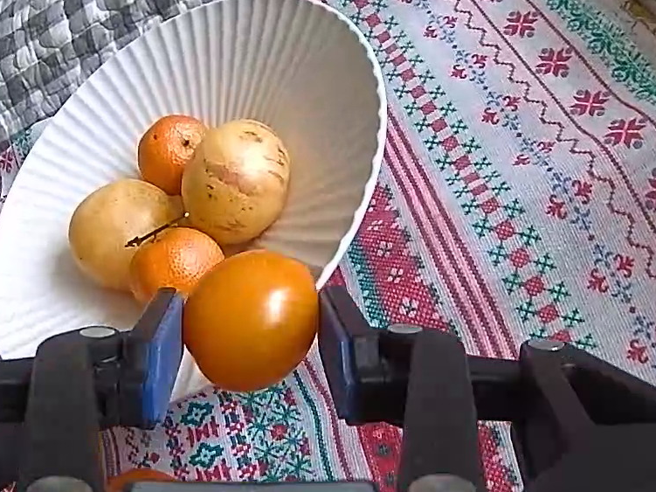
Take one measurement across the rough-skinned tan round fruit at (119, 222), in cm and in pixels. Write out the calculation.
Real span ≈ 4.8 cm
Edge pixels: (84, 272), (148, 184)
Span in the image = √((148 - 84)² + (272 - 184)²) = 109 px
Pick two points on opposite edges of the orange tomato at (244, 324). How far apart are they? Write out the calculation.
Real span ≈ 3.1 cm
Edge pixels: (193, 358), (312, 280)
Span in the image = √((312 - 193)² + (358 - 280)²) = 142 px
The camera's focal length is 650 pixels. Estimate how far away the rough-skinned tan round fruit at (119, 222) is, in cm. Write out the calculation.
Distance from the camera = focal length × real span / span in the image = 650 × 4.8 / 109 = 28.6 cm
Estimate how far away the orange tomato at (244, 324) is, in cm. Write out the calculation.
Distance from the camera = focal length × real span / span in the image = 650 × 3.1 / 142 = 14.2 cm
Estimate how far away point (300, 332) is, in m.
0.133
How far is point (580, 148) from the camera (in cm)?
21.0
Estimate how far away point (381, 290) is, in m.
0.222
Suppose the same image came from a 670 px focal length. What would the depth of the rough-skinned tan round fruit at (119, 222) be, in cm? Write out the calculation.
Distance from the camera = focal length × real span / span in the image = 670 × 4.8 / 109 = 29.5 cm
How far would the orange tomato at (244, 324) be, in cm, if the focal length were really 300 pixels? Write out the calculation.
Distance from the camera = focal length × real span / span in the image = 300 × 3.1 / 142 = 6.5 cm
